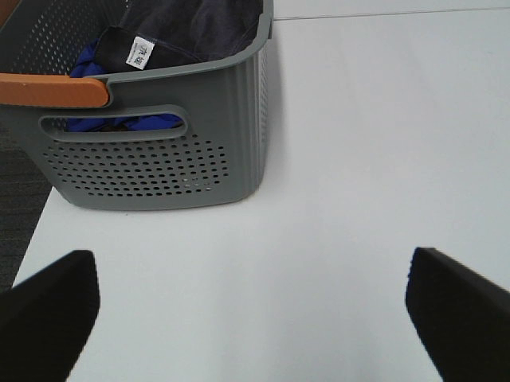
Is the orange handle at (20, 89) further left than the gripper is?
yes
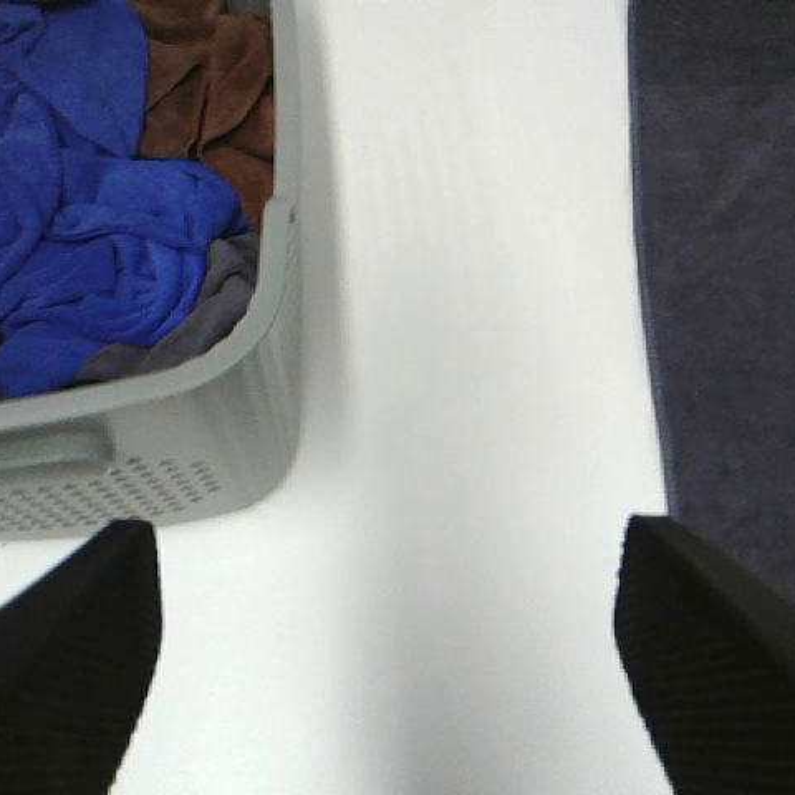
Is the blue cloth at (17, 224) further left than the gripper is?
yes
